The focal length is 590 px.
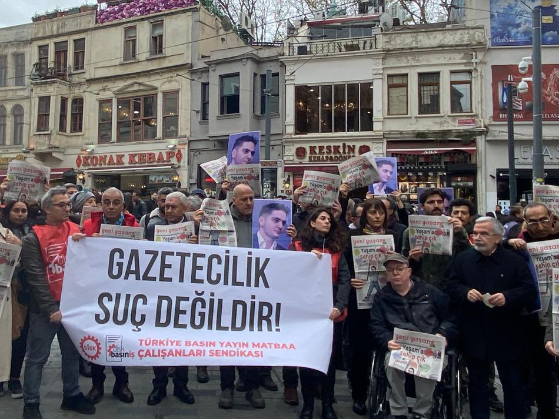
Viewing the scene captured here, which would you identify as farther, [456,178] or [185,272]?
[456,178]

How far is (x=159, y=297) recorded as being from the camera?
16.6 ft

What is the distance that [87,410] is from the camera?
205 inches

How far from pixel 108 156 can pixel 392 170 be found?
78.6 ft

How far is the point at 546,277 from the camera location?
5.08 meters

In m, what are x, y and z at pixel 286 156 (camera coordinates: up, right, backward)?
(2.39, 0.29, -26.05)

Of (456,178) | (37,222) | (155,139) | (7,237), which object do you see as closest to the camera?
(7,237)

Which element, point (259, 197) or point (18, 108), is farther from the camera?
point (18, 108)

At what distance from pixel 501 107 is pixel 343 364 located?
20.7 metres

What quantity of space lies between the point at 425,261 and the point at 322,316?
123cm

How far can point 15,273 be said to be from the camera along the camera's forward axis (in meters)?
5.11

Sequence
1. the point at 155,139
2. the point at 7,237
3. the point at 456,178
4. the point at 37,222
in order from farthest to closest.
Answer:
the point at 155,139, the point at 456,178, the point at 37,222, the point at 7,237

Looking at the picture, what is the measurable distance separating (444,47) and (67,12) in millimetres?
20331

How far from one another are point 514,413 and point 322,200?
2619 millimetres

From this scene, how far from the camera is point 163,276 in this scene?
16.7 ft

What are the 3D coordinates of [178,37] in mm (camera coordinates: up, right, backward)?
(8474, -4971, -28279)

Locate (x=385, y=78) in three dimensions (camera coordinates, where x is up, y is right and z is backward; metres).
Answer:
(5.64, 4.51, -25.19)

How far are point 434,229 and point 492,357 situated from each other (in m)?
1.19

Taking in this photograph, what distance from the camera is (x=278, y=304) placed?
5.18m

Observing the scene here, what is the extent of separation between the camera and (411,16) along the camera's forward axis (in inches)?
1160

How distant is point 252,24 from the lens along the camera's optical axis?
3173 centimetres

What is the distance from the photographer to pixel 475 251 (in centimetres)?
504
